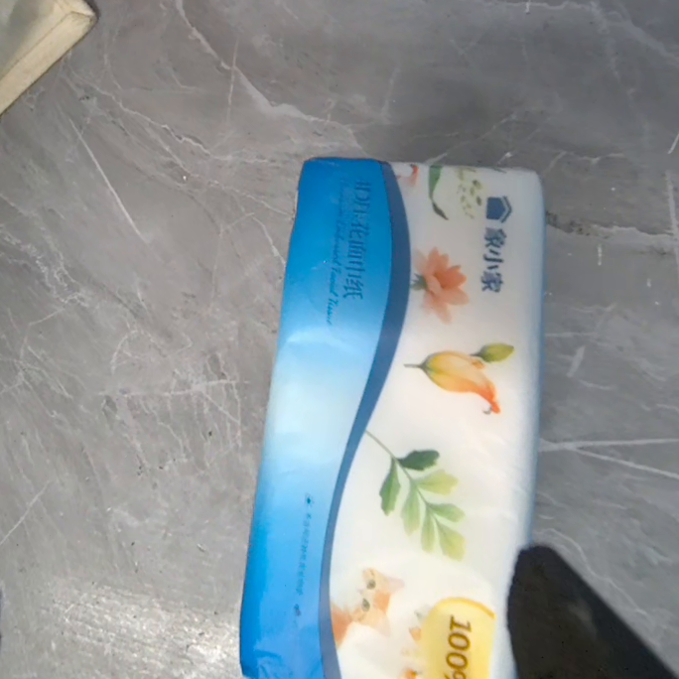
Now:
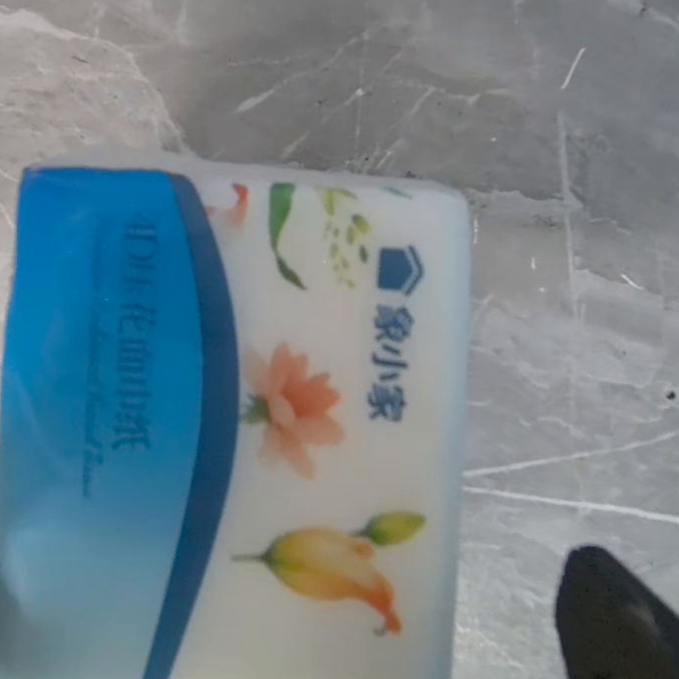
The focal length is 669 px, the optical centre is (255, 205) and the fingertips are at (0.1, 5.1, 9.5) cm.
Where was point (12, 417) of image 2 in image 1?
[292, 282]
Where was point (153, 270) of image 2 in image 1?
[368, 206]
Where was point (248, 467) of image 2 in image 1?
[414, 314]
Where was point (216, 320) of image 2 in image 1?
[399, 232]
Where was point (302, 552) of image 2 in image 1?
[443, 364]
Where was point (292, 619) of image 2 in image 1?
[436, 402]
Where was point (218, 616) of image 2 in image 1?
[395, 396]
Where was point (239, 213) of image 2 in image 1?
[413, 179]
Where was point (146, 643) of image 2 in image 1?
[355, 406]
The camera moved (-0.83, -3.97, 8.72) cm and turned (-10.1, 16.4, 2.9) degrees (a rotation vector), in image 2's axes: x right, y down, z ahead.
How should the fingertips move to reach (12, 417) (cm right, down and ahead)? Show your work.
Same point in image 1: (292, 282)
Lens distortion: small
With the camera's turn undone = (292, 282) rotated by (10.1, -16.4, -2.9) degrees = (98, 166)
Parallax in y = 166 - 417 = -251 px
Pixels from centre = 166 - 205 = -39 px
Depth = (focal length * move down - pixels from centre * move ahead) / parallax = (669 * (-3.97) - (-39) * 8.72) / (-251) = (-2655.93 - (-340.08)) / (-251) = -2315.85 / (-251) = 9.2 cm
Right of the camera ≈ -3.4 cm
Down from the camera ≈ 2.7 cm
From the fingertips = (right, down, depth) - fingertips = (-3.4, 2.7, 9.2) - (0.1, 5.1, 9.5) = (-3.5, -2.4, -0.3) cm
Would closing now pinch that exact spot? no
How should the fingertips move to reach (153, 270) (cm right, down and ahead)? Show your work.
Same point in image 1: (368, 206)
Lens distortion: small
With the camera's turn undone = (368, 206) rotated by (10.1, -16.4, -2.9) degrees = (172, 86)
Parallax in y = 86 - 270 = -184 px
Pixels from centre = 86 - 205 = -119 px
Depth = (focal length * move down - pixels from centre * move ahead) / parallax = (669 * (-3.97) - (-119) * 8.72) / (-184) = (-2655.93 - (-1037.68)) / (-184) = -1618.25 / (-184) = 8.8 cm
Right of the camera = (x - centre x) * depth / focal length = (153 - 255) * 8.8 / 669 = -1.3 cm
Down from the camera = (y - centre y) * depth / focal length = (270 - 205) * 8.8 / 669 = 0.9 cm
From the fingertips = (right, down, depth) - fingertips = (-1.3, 0.9, 8.8) - (0.1, 5.1, 9.5) = (-1.4, -4.2, -0.7) cm
Would closing now pinch that exact spot? no
